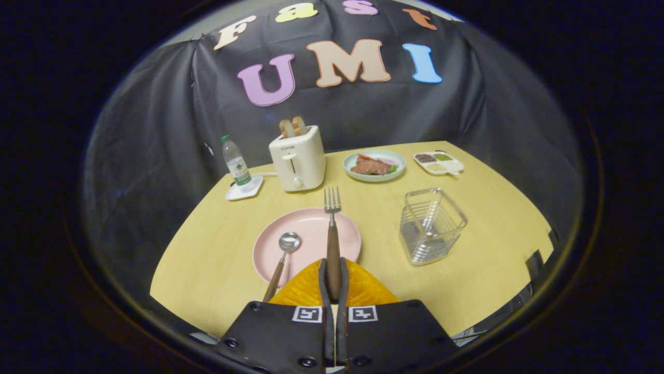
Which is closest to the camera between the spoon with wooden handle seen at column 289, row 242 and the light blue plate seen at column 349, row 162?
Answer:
the spoon with wooden handle
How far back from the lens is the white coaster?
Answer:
55.1 centimeters
